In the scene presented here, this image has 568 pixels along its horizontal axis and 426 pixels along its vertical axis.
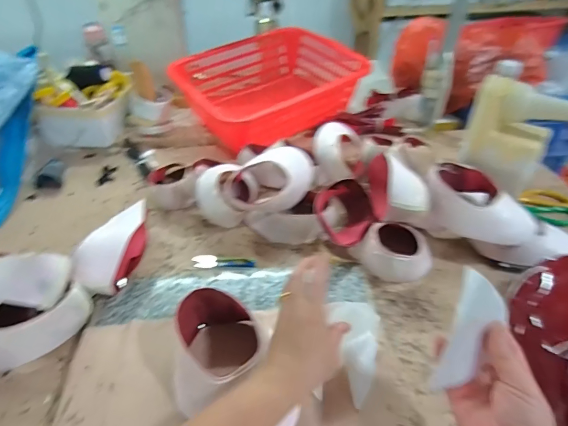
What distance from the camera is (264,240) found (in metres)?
0.664

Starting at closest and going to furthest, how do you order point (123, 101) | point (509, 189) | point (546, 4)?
point (509, 189) < point (123, 101) < point (546, 4)

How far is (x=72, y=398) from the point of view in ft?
1.370

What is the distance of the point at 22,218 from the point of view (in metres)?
0.682

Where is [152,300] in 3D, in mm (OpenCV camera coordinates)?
(-190, 126, 531)

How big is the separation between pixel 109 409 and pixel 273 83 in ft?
3.033

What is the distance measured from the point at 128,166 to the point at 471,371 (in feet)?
2.440

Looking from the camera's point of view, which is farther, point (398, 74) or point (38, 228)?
point (398, 74)

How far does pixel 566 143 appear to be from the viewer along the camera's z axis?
1.035 m

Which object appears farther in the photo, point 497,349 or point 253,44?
point 253,44

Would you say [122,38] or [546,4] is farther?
[546,4]

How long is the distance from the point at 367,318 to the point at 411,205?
219mm

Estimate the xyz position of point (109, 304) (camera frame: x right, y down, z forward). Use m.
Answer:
(-0.249, 0.131, 0.525)

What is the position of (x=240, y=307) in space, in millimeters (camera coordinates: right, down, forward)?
(-55, 117, 467)

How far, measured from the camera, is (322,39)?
1.020 m

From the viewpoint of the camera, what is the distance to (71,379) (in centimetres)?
43.6

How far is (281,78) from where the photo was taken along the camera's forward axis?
1.094 meters

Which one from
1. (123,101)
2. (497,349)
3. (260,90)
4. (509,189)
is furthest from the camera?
(260,90)

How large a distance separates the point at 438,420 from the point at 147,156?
0.736m

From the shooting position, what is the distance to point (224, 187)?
1.998 ft

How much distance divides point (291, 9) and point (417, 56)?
1.334 meters

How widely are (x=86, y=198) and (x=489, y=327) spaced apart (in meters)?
0.727

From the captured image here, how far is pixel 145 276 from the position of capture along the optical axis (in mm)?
571
